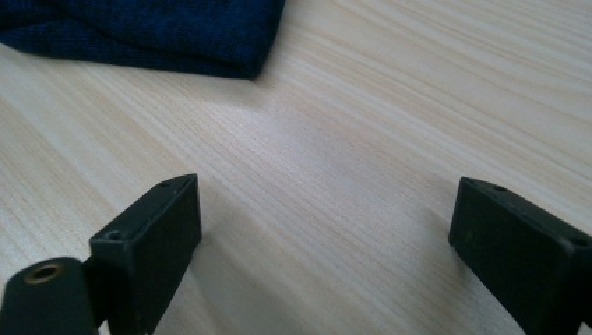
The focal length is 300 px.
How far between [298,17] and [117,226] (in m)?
0.14

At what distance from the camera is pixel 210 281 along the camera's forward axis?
3.87 inches

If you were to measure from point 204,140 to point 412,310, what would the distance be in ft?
0.32

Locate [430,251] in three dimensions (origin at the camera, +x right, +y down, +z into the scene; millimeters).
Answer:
(46, 28, 102)

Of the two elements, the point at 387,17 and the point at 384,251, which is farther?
the point at 387,17

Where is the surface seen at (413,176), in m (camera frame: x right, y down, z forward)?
(0.045, 0.003, 0.115)

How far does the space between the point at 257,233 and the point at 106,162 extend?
6.8 centimetres

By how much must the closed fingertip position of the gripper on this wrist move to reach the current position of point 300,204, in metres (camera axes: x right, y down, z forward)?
(-0.007, 0.005, -0.002)

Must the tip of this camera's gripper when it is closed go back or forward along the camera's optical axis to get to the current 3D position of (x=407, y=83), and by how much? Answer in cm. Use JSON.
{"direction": "forward", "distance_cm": 2.3}

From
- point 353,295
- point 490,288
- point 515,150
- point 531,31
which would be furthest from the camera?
point 531,31

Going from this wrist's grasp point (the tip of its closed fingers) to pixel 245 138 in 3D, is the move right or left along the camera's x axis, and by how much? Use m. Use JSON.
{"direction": "left", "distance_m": 0.029}

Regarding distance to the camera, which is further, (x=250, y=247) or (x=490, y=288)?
(x=250, y=247)

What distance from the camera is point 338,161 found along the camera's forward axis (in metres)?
0.12

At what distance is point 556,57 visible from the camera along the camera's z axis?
14.2cm

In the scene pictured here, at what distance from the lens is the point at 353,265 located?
0.10 m

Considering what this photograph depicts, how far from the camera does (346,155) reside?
0.12 metres

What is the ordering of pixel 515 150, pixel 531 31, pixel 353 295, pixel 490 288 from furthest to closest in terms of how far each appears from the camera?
pixel 531 31, pixel 515 150, pixel 353 295, pixel 490 288

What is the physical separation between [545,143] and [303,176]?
0.322 feet

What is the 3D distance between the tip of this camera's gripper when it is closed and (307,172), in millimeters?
9

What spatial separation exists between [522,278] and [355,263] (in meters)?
0.05

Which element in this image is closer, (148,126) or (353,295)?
(353,295)

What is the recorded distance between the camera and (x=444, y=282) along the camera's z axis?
0.10 meters

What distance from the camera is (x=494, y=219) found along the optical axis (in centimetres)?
7.2

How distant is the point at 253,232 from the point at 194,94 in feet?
0.23

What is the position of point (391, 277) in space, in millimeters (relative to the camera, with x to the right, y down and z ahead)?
(32, 35, 98)

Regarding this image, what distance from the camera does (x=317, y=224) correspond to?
0.11 m

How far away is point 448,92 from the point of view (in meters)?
0.13
